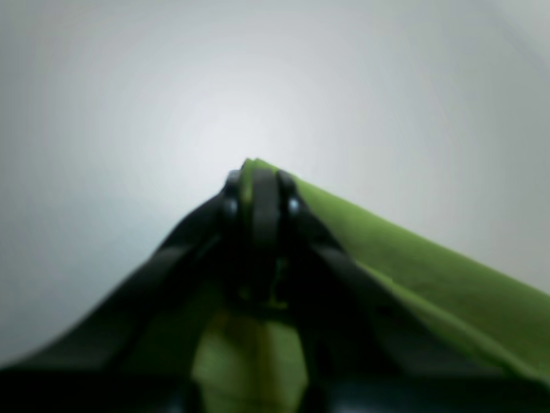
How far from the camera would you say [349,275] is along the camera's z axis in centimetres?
7.4

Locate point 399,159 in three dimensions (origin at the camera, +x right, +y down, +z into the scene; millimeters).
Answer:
(70, -27, 183)

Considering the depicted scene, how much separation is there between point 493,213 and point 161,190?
183 millimetres

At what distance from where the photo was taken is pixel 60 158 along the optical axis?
5.73 inches

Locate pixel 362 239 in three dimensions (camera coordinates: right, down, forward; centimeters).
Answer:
(4.3, 1.6, 15.8)

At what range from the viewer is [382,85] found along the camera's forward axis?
0.196 meters

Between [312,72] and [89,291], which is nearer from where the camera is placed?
[89,291]

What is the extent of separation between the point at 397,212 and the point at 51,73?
0.199 metres

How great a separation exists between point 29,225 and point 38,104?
0.064m

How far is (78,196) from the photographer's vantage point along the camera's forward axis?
0.142 m

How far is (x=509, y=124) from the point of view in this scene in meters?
0.207

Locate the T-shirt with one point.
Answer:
[452, 287]

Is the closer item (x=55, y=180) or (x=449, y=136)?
(x=55, y=180)

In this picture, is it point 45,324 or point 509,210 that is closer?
point 45,324

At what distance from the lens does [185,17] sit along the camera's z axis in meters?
0.183

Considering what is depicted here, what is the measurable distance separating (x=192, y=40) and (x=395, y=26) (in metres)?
0.133

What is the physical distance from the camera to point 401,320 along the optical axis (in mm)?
62

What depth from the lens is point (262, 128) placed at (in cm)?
17.2
